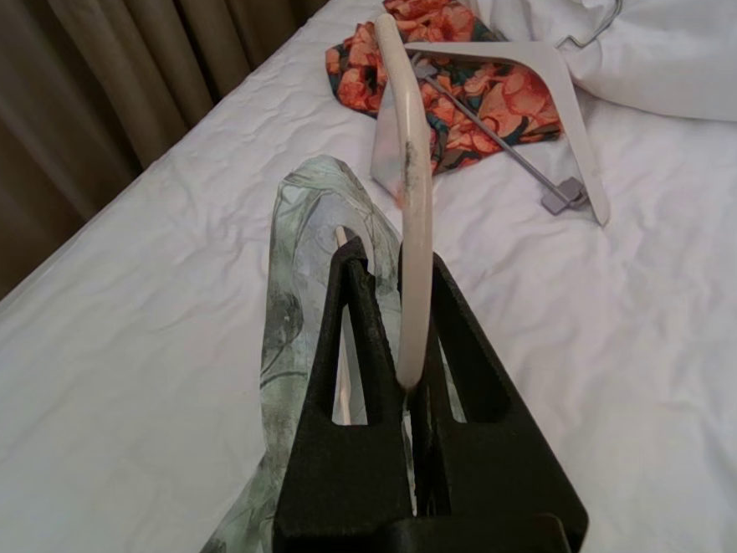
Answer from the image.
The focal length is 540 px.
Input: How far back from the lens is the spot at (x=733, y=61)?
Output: Around 640 mm.
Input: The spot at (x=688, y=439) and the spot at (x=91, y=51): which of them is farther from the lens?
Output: The spot at (x=91, y=51), I'd say.
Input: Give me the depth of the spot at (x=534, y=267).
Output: Approximately 623 mm.
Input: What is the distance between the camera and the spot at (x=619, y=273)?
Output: It's 599 mm away.
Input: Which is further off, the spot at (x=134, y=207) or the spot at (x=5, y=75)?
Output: The spot at (x=5, y=75) is the more distant one.
